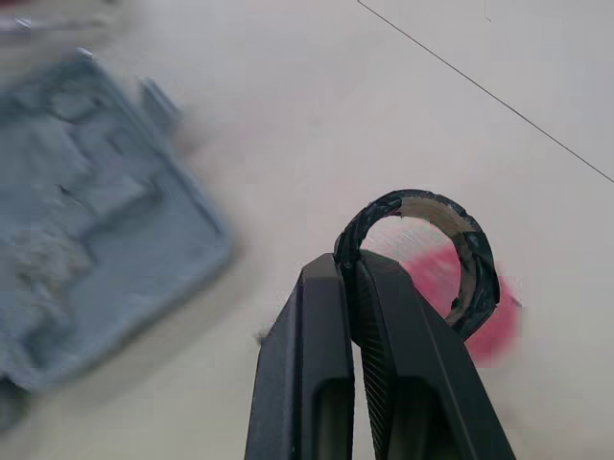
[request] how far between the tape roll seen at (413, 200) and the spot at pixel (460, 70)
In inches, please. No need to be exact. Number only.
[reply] 10
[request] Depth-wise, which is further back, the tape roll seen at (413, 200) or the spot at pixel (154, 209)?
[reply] spot at pixel (154, 209)
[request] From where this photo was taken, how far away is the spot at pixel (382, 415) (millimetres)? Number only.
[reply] 64
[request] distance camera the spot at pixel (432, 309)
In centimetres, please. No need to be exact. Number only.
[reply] 7
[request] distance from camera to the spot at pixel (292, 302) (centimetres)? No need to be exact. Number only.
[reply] 7
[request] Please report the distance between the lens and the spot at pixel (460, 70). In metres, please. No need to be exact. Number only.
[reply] 0.28
